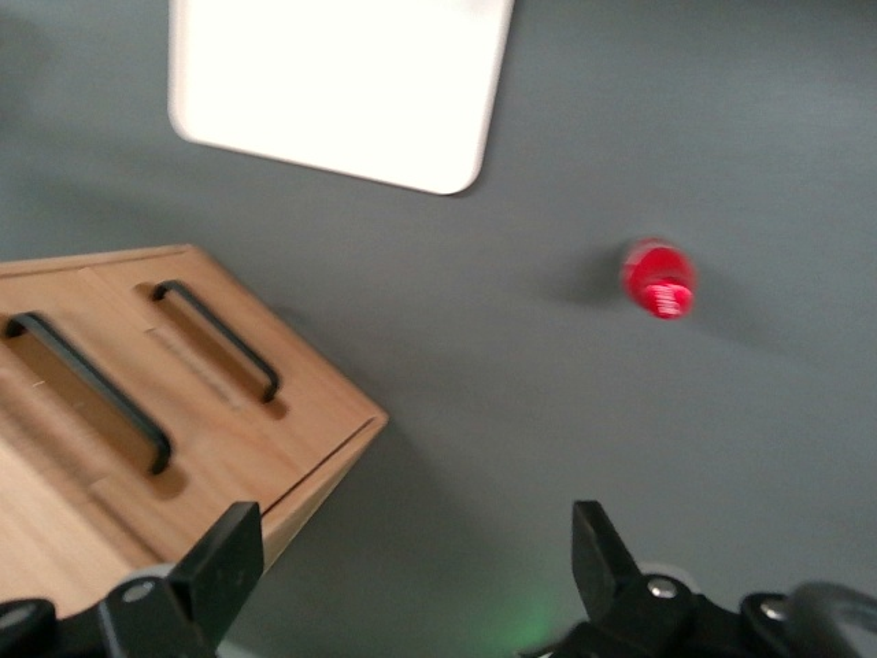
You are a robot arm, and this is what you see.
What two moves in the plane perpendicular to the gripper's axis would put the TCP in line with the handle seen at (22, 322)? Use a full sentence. The in-plane displacement between the gripper axis and the handle seen at (22, 322) amounts to 12.4 in left and 1.1 in up.
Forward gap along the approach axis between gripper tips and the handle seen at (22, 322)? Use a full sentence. Only counting the approach direction, the handle seen at (22, 322) is forward of the fingertip plane by 9.7 in.
